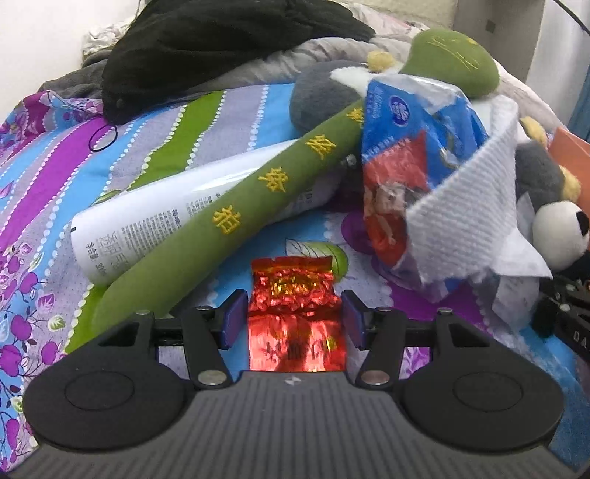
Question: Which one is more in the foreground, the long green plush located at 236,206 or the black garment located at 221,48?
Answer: the long green plush

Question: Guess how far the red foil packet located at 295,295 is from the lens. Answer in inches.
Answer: 6.3 inches

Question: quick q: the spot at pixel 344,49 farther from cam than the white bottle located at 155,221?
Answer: yes

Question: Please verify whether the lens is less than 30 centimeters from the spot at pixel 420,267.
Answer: yes

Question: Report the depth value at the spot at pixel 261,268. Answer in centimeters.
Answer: 17.5 centimeters

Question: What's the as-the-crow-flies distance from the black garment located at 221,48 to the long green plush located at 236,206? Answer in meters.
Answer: 0.321 meters

